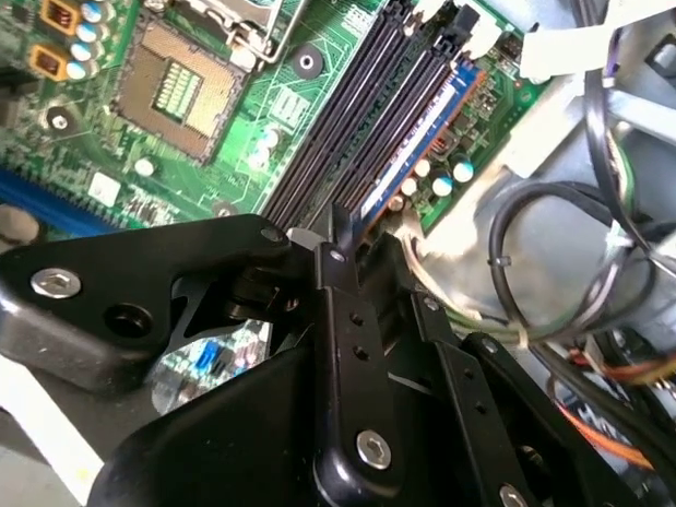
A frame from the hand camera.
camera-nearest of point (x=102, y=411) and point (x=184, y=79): Point (x=102, y=411).
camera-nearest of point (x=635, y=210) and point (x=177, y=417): Point (x=177, y=417).
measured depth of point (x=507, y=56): 6 inches.
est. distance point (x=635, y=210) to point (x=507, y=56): 3 inches.
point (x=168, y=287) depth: 3 inches.
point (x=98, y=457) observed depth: 2 inches.
